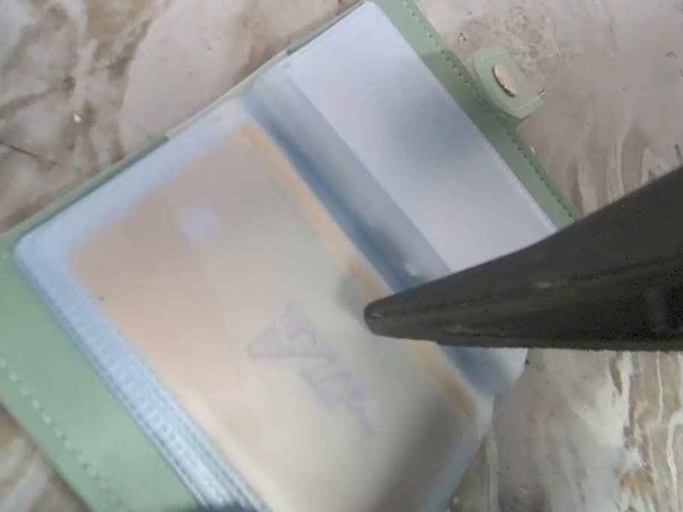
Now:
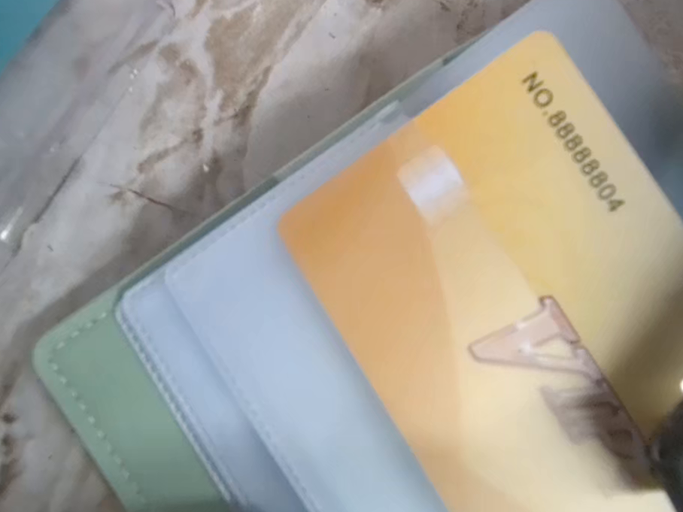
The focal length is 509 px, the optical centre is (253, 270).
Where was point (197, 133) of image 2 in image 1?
[67, 81]
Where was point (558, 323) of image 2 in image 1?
moved
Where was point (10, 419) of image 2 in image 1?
out of view
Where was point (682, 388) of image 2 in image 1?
moved
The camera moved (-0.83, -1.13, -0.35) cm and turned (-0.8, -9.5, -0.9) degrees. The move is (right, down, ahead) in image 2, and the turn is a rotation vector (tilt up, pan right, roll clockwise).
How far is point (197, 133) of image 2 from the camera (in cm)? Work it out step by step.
Same point in image 1: (67, 81)
Lens distortion: small, but non-square pixels can throw off triangulation
Depth ≈ 12.3 cm
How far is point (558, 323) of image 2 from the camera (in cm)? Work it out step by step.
Same point in image 1: it moved, so can't triangulate
Depth ≈ 8.6 cm
